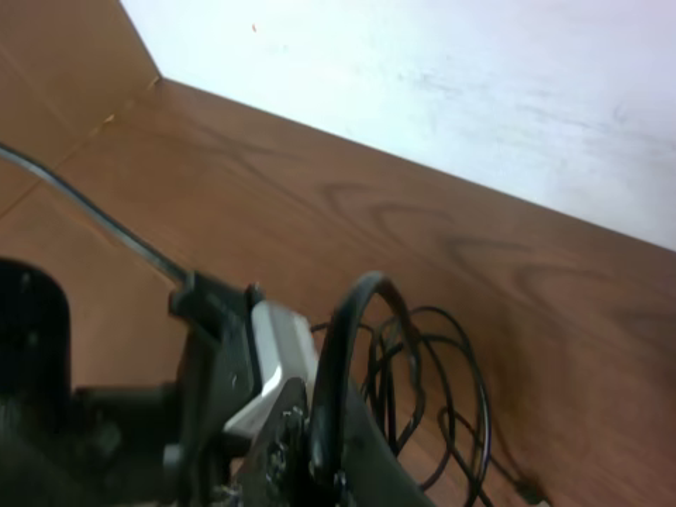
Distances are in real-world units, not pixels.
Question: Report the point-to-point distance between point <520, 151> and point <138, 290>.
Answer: About 53.7 cm apart.

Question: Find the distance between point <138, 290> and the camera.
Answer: About 63.9 cm from the camera.

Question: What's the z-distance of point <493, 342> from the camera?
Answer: Close to 51.4 cm.

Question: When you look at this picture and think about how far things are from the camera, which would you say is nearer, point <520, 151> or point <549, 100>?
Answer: point <549, 100>

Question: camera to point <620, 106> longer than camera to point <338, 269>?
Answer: no

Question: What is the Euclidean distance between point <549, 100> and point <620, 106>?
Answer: Roughly 6.3 cm in a straight line.

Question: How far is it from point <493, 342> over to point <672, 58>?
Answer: Approximately 30.4 cm.

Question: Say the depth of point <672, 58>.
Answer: Maybe 38.9 cm.

